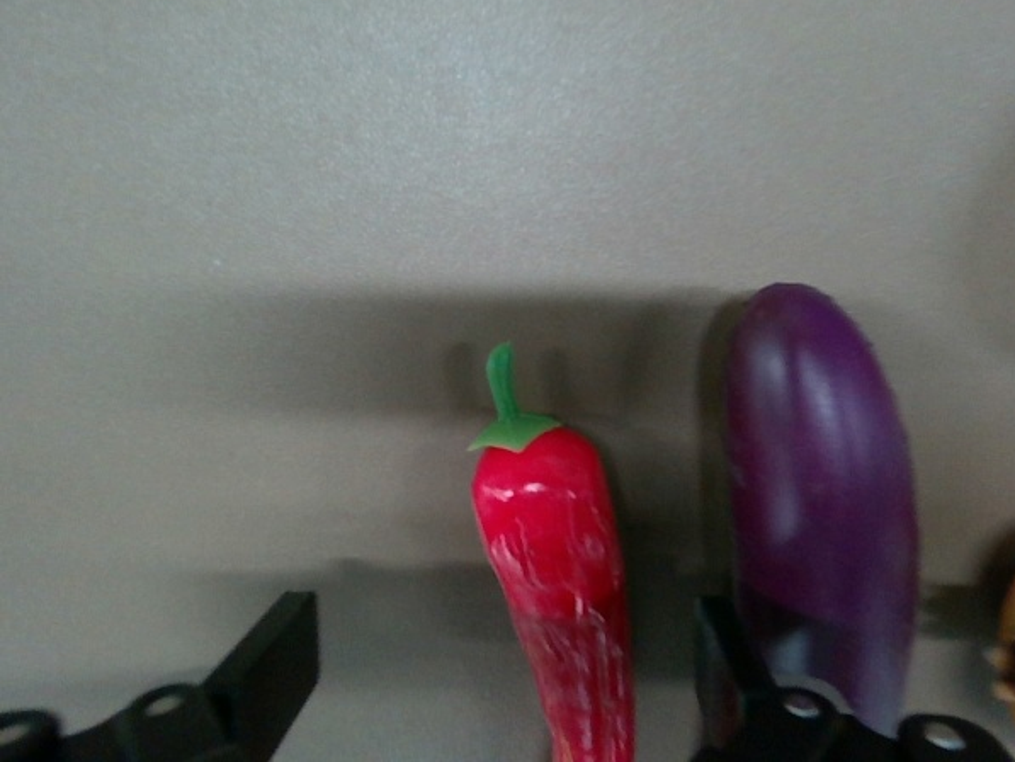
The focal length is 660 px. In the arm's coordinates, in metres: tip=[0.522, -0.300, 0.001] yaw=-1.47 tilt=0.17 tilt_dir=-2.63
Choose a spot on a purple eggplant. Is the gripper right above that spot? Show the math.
Purple eggplant: pixel (825, 509)
Going straight down, the gripper lands at: (508, 610)
Error right in the image ≈ 0.066 m
Error up in the image ≈ 0.037 m
Image right, in the arm's axes = (cos(yaw), sin(yaw)) = (cos(-1.47), sin(-1.47)) = (0.101, -0.995)
Image up, in the arm's axes = (-sin(yaw), cos(yaw)) = (0.995, 0.101)
Move = error right × image right + error up × image up = 0.066 × (0.101, -0.995) + 0.037 × (0.995, 0.101) = (0.043, -0.062) m
New position = tip + move = (0.522, -0.300) + (0.043, -0.062) = (0.565, -0.362) m
Distance to move = √(0.043² + (-0.062)²) = 0.075 m
Lined up (within 0.02 m)? 0.075 ≥ 0.02, so no
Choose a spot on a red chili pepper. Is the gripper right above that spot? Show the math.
Red chili pepper: pixel (553, 541)
Going straight down, the gripper lands at: (508, 610)
Error right in the image ≈ 0.011 m
Error up in the image ≈ 0.026 m
Image right, in the arm's axes = (cos(yaw), sin(yaw)) = (cos(-1.47), sin(-1.47)) = (0.101, -0.995)
Image up, in the arm's axes = (-sin(yaw), cos(yaw)) = (0.995, 0.101)
Move = error right × image right + error up × image up = 0.011 × (0.101, -0.995) + 0.026 × (0.995, 0.101) = (0.027, -0.008) m
New position = tip + move = (0.522, -0.300) + (0.027, -0.008) = (0.549, -0.308) m
Distance to move = √(0.027² + (-0.008)²) = 0.028 m
Lined up (within 0.02 m)? 0.028 ≥ 0.02, so no
